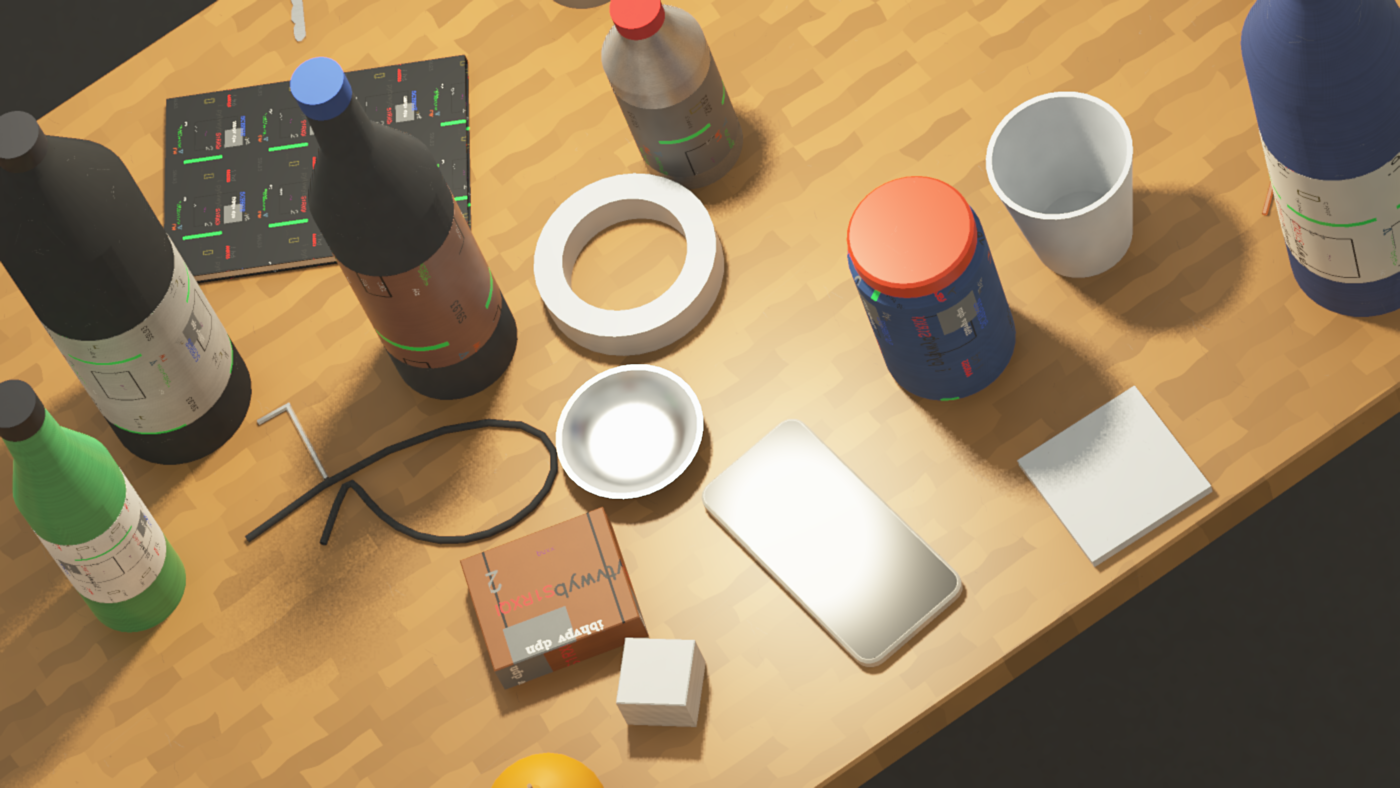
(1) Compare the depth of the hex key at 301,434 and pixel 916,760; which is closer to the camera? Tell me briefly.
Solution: The nearer one is the hex key at 301,434.
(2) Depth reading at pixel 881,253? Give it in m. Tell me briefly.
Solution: I'd say 2.90 meters.
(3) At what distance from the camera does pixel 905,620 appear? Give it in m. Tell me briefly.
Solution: That's 2.93 meters.
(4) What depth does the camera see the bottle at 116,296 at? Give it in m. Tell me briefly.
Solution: About 2.93 meters from the camera.
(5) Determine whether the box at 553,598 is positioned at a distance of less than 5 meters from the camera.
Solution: yep
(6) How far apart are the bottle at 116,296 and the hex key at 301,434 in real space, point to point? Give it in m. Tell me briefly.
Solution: They're about 0.20 meters apart.
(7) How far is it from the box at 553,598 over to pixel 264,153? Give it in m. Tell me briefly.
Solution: 0.38 meters
